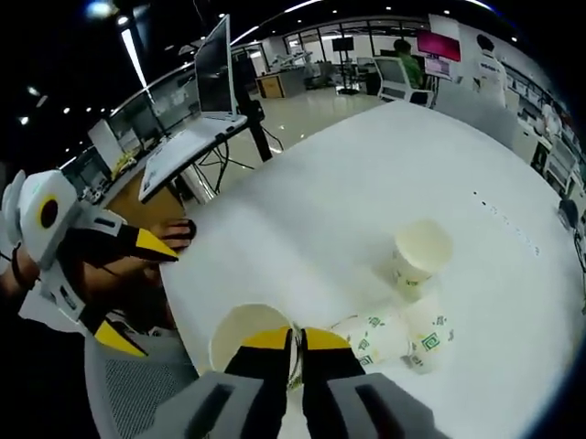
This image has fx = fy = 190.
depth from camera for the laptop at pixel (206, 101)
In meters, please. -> 0.405 meters.
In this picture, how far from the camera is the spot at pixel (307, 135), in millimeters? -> 2139 millimeters.
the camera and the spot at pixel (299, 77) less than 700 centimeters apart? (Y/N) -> Y.
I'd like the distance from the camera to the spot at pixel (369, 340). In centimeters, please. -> 14.9 centimeters.
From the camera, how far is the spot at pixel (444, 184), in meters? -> 0.316 meters.
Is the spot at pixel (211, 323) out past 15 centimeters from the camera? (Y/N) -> Y.
